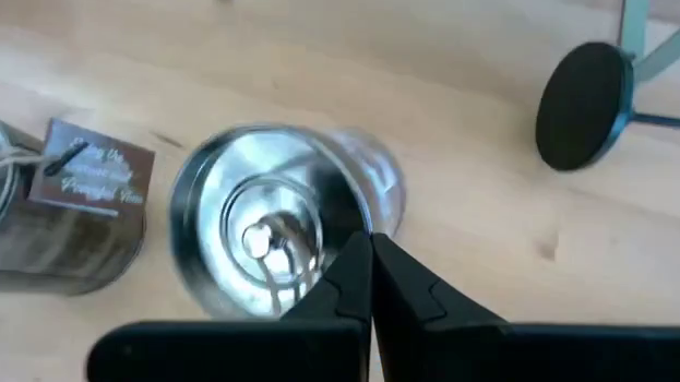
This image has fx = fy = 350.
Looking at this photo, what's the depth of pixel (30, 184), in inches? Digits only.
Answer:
5.7
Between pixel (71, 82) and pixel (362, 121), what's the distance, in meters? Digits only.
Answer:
0.222
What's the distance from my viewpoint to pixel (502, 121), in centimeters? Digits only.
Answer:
23.0
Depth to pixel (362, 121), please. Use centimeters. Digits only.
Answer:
23.7
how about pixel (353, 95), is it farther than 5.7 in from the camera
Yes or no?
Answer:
yes
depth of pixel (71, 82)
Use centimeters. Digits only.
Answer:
26.2
